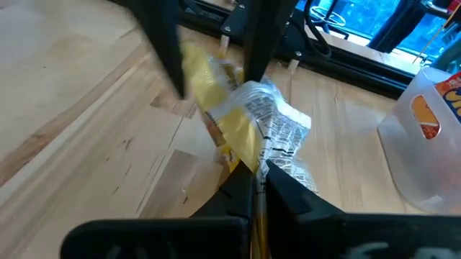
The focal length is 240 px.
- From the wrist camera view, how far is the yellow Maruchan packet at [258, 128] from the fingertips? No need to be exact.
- Approx. 0.02 m.
